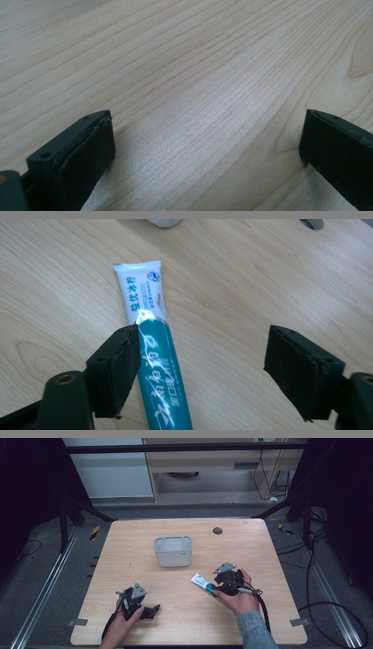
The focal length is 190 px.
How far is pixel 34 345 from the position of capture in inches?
6.03

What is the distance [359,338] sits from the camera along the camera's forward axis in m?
0.234

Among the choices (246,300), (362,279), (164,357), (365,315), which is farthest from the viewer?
(362,279)

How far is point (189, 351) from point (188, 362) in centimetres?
1.1

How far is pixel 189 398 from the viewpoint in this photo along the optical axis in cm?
16.6

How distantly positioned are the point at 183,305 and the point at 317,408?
146 millimetres

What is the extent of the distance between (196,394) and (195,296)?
0.097 m

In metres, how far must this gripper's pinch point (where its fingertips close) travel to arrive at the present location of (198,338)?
0.076

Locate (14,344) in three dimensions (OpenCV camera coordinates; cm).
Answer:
(-13.6, 1.6, 15.0)

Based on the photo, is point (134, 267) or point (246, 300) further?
point (246, 300)

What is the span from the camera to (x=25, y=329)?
0.156 metres

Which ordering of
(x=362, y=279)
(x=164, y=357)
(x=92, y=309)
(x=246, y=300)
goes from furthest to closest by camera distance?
(x=362, y=279)
(x=246, y=300)
(x=92, y=309)
(x=164, y=357)

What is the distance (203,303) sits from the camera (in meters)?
0.202

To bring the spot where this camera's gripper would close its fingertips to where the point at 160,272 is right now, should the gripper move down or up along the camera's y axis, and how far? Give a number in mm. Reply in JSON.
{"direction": "up", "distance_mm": 58}

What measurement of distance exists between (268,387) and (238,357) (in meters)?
0.041

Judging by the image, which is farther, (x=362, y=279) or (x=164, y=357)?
(x=362, y=279)

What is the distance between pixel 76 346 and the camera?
0.525ft

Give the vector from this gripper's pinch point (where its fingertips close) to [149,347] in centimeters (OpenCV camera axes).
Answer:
(-3.8, 1.2, 4.0)

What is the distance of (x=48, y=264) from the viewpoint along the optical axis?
18.0 centimetres

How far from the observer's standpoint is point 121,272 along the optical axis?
18.2 cm

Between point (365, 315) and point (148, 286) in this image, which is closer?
point (148, 286)

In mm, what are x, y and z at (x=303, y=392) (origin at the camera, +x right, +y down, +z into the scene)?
(45, 26, 72)

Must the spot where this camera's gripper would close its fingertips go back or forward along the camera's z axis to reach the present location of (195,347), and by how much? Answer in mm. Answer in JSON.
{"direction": "forward", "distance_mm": 71}

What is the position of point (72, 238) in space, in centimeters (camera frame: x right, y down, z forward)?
(-11.7, -8.8, 19.5)

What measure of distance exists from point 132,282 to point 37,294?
0.083 metres

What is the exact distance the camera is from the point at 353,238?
1.014 ft

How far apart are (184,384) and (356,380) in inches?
4.98
